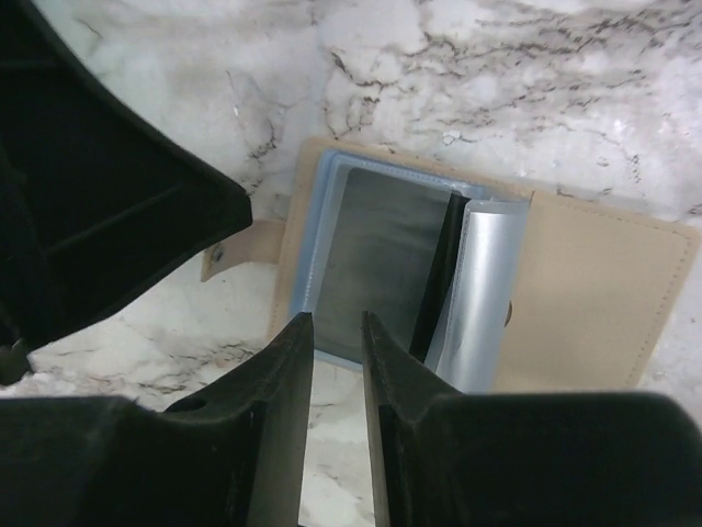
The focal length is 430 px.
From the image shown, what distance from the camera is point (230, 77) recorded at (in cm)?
19.7

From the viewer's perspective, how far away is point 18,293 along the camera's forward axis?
95 mm

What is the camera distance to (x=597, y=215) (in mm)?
175

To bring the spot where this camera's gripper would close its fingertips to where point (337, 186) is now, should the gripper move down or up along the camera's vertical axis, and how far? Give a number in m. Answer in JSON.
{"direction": "up", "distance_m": 0.054}

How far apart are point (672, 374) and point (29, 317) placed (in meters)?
0.23

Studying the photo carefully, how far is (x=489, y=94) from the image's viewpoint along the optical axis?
0.573ft

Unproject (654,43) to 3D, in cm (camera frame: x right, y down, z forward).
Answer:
(11.2, -8.3, 15.9)

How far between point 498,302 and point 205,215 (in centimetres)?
10.6

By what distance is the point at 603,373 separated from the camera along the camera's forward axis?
18.7 centimetres

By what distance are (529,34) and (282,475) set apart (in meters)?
0.18

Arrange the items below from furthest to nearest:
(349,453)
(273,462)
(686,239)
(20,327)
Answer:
(349,453), (686,239), (20,327), (273,462)

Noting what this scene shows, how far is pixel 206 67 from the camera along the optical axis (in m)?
0.20

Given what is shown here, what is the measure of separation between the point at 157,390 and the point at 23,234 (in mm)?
177

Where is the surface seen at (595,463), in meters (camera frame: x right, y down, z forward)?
(0.017, 0.014, 0.031)

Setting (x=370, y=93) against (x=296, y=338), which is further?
(x=370, y=93)

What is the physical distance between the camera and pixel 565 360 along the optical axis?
19.0cm

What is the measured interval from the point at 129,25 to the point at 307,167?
0.11 meters

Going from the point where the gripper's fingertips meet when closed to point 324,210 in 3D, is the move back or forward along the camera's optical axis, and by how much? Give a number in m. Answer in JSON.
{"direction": "forward", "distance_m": 0.039}

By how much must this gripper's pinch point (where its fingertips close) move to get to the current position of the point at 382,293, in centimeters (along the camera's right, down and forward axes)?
(1.9, -0.7, 4.2)

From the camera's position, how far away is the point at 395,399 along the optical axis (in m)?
0.08

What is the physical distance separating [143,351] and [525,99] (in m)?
0.23

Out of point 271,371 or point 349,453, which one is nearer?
point 271,371

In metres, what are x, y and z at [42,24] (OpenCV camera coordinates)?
(-0.064, -0.049, 0.087)

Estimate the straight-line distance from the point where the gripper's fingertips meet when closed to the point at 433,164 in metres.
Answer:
0.08

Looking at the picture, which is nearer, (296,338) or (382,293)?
(296,338)

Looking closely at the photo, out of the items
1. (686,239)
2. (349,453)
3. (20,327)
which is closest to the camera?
(20,327)

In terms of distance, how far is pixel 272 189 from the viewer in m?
0.20
